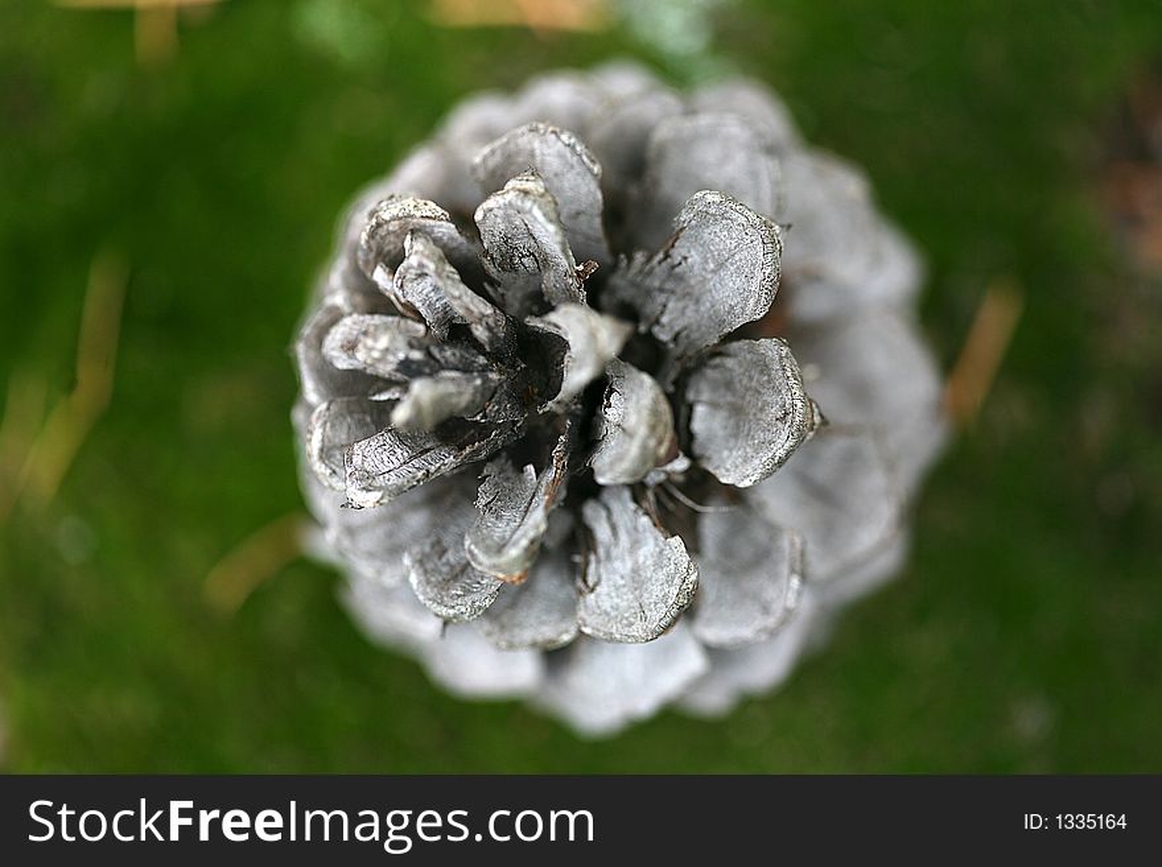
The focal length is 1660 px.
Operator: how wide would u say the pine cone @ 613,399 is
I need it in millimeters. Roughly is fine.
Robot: 53 mm
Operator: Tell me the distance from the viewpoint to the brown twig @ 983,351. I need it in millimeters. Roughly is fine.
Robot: 180 mm
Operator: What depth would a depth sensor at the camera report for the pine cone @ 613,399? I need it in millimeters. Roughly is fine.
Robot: 122 mm
